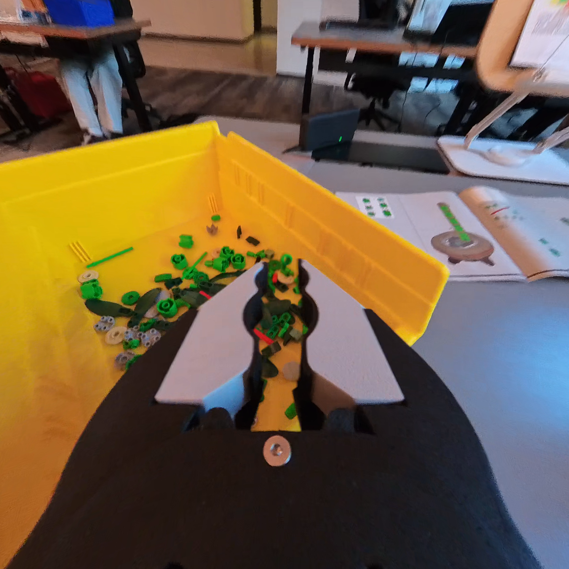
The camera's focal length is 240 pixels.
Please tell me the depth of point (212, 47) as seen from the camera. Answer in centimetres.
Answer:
Roughly 486.6 cm.
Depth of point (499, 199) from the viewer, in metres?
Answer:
Roughly 0.348 m.
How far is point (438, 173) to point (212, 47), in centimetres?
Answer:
Roughly 662.8 cm.
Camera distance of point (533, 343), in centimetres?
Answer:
Roughly 22.5 cm.
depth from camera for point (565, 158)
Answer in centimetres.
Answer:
Roughly 48.7 cm.
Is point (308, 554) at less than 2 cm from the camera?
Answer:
No.
